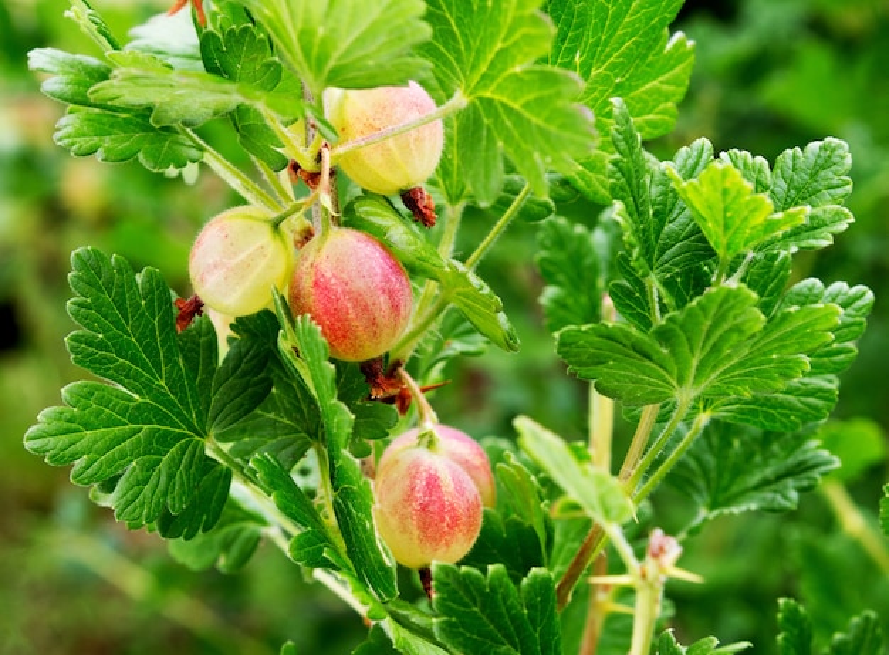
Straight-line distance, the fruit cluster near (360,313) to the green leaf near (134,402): 4.2 centimeters.
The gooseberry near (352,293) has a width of 1.9 centimeters.
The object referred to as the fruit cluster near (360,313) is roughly 6.8 centimeters long.
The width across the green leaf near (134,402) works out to 4.4 centimeters.
